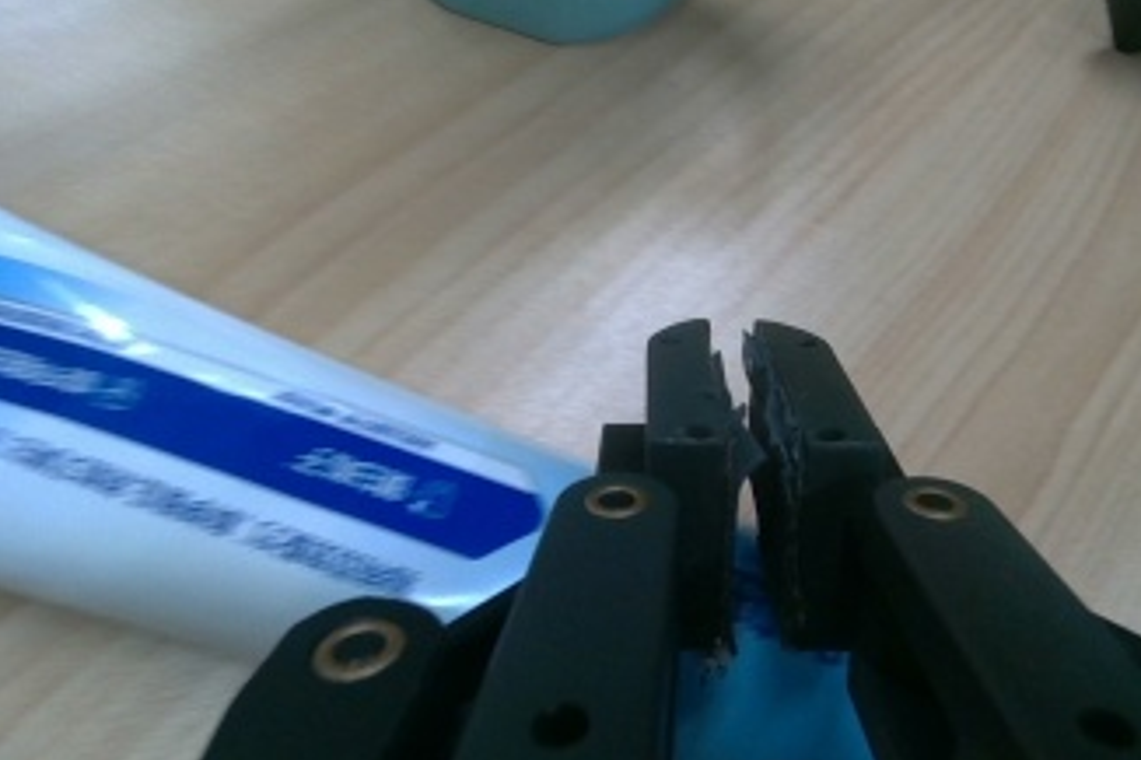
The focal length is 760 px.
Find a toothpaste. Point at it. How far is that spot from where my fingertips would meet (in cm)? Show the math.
Where the fingertips would meet: pixel (747, 450), depth ≈ 11.4 cm
Toothpaste: pixel (201, 485), depth ≈ 9.7 cm
Forward = object depth - fingertip depth = 9.7 - 11.4 = -1.7 cm
Right of the fingertips ≈ -7.2 cm
Down from the fingertips ≈ 0.4 cm
Distance = √(forward² + right² + down²) = √((-1.7)² + (-7.2)² + 0.4²) = 7.4 cm
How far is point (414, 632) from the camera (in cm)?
6.1
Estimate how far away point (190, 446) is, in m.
0.10
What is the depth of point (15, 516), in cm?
9.8
